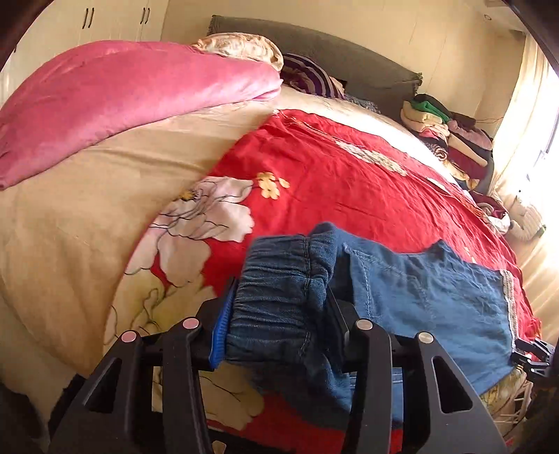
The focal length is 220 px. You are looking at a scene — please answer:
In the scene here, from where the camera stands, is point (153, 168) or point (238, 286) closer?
point (238, 286)

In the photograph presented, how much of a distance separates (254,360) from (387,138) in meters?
0.949

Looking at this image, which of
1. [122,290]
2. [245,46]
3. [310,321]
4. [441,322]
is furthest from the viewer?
[245,46]

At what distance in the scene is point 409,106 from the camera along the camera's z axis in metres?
1.480

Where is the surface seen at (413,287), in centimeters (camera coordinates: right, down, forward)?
(13.3, 5.6, 17.5)

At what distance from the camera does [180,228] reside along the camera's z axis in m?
0.180

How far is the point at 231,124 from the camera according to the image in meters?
0.440

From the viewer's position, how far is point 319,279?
0.386ft

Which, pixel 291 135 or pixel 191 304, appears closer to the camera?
pixel 191 304

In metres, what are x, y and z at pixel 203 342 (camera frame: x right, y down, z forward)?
(-0.027, 0.041, 0.067)

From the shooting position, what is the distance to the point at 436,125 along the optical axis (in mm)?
1260

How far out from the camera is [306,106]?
0.828 m

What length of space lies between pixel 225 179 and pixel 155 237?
0.319 feet

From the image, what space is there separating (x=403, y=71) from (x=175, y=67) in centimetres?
210.1

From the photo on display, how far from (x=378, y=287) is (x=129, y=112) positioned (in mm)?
493

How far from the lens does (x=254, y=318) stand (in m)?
0.099

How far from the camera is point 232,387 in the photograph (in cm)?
11.9
